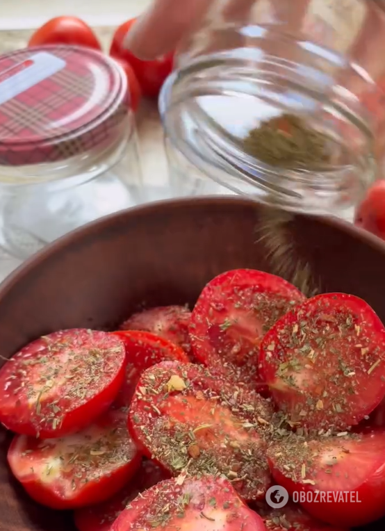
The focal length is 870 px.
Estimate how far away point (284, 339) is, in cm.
31.0
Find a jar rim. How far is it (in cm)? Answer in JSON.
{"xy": [228, 146], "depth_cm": 33.1}
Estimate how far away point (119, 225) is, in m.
0.328
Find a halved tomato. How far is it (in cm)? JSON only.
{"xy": [202, 425], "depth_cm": 29.6}
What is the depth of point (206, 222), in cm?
33.4
